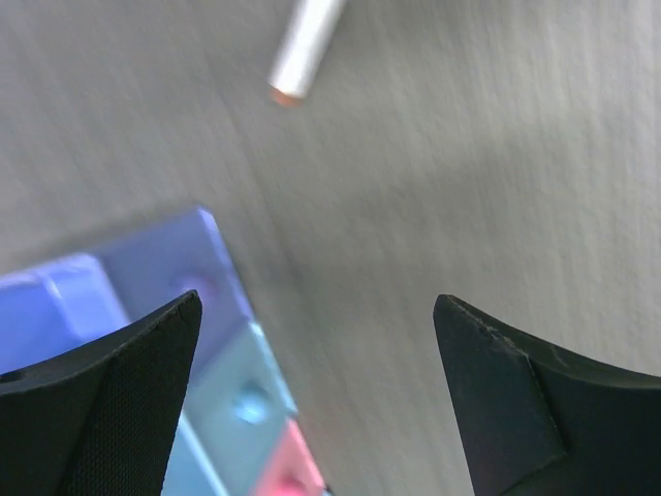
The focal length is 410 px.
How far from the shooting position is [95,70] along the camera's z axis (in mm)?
216

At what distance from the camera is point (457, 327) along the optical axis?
0.125 metres

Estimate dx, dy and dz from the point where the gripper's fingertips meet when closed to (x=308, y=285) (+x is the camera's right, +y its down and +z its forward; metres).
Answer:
(-0.010, 0.002, 0.078)

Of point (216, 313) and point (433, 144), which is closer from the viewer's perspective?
point (433, 144)

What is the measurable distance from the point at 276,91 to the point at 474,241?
11.5cm

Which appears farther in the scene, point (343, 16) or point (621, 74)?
point (343, 16)

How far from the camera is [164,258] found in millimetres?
192

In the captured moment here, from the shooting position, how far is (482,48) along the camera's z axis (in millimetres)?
154

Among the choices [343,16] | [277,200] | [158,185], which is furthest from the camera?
[158,185]

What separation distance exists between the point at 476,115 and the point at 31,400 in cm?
16.7

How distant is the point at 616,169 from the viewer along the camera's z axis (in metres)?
0.156

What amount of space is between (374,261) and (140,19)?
0.166 m

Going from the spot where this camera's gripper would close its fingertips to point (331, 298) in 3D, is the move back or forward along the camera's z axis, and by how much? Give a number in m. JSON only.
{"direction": "forward", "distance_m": 0.076}

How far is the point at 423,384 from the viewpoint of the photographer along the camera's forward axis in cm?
22.8

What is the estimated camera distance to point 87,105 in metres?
0.228

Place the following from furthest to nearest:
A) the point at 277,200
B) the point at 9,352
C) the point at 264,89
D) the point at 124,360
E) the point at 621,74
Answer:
the point at 9,352 → the point at 277,200 → the point at 264,89 → the point at 621,74 → the point at 124,360

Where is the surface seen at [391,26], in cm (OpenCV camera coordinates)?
(2.4, -9.0, 16.2)

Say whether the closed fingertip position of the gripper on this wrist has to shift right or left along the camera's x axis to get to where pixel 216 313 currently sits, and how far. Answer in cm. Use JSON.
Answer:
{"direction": "left", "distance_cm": 5.8}

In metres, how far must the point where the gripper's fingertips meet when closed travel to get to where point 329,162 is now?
0.075

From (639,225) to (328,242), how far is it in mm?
135

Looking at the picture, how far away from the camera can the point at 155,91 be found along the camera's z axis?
0.209m

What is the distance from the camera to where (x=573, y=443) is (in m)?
0.069

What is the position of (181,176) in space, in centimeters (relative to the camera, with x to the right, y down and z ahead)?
(-8.4, -4.1, 22.5)

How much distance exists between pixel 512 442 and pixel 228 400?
156 millimetres

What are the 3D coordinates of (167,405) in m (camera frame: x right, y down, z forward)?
(-0.047, 0.045, 0.116)

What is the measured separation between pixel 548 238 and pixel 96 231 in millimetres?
266

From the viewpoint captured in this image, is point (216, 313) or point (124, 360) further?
point (216, 313)
